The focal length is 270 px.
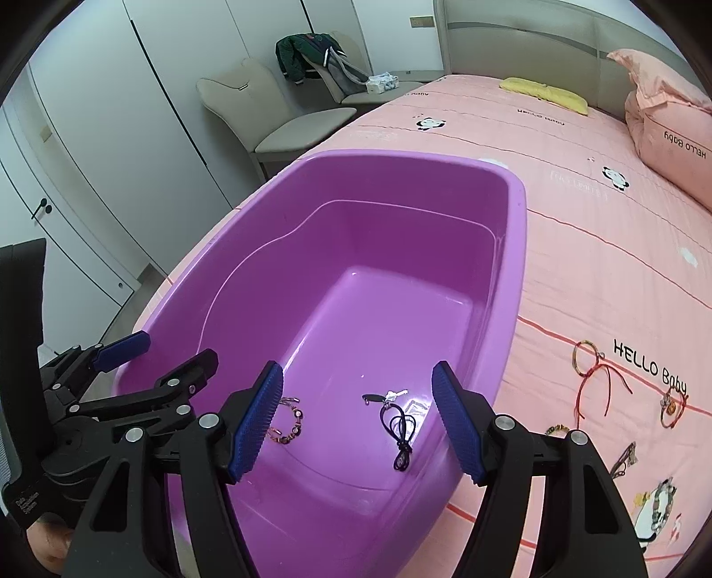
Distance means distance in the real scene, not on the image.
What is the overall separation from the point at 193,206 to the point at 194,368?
4.453 feet

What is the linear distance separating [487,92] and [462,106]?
32.9cm

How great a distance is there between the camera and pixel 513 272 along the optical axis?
0.463 ft

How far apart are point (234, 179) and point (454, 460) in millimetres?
1532

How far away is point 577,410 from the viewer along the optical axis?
0.22 meters

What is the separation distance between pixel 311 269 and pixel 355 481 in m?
0.27

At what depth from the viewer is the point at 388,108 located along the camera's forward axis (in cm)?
85.4

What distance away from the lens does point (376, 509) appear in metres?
0.23

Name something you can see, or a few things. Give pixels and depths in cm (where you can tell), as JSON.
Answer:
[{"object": "red string bracelet", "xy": [591, 370]}, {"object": "green jacket", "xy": [307, 54]}, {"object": "black cord necklace", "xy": [398, 429]}, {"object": "small pale metal charm", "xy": [396, 395], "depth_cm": 29.8}, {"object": "bed", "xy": [579, 249], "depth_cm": 34.5}]

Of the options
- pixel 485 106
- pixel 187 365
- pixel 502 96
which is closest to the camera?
pixel 187 365

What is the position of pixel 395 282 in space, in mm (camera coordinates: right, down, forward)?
(53, -30, 384)

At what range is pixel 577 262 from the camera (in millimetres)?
334

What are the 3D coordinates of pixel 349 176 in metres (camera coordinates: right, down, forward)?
(-0.011, -0.148, 0.294)

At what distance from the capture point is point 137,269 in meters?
1.42

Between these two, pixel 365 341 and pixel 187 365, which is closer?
pixel 187 365

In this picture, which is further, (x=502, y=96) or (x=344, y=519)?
(x=502, y=96)

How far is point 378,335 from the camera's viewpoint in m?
0.35

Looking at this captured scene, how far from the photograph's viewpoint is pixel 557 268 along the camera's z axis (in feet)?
1.11
